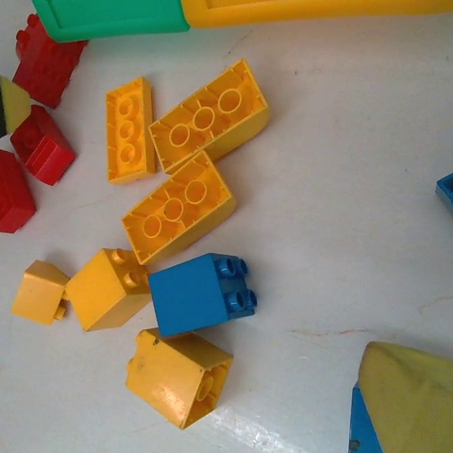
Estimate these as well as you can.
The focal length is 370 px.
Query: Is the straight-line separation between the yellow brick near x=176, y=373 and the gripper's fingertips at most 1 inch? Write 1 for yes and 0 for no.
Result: 0
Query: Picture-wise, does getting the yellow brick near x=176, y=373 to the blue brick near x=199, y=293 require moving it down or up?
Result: up
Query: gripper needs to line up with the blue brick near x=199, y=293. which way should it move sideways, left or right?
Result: right
